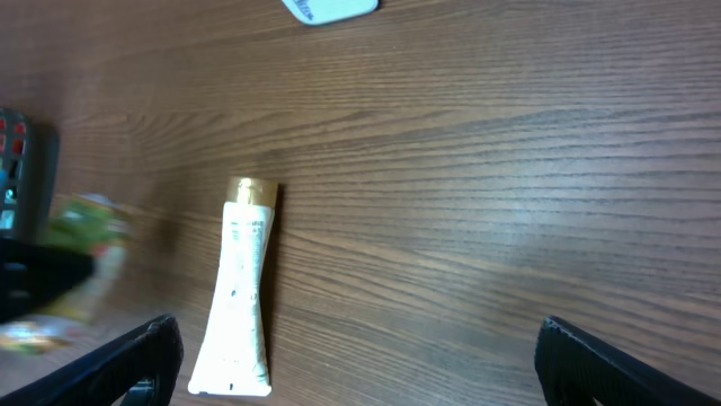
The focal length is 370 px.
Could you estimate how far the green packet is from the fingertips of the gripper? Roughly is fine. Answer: 0.34 m.
